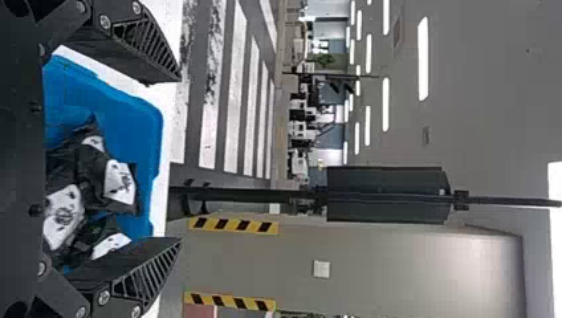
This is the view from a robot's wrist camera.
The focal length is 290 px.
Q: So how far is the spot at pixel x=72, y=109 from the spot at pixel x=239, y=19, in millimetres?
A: 3658 mm.
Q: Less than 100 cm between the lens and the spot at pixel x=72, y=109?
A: Yes.
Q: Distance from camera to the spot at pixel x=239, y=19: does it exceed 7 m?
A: No.
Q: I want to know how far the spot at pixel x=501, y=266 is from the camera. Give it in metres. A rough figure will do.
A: 2.17 m.
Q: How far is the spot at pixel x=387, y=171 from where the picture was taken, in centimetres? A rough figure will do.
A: 175 cm.
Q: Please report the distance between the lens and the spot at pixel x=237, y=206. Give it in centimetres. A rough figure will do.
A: 408 cm.
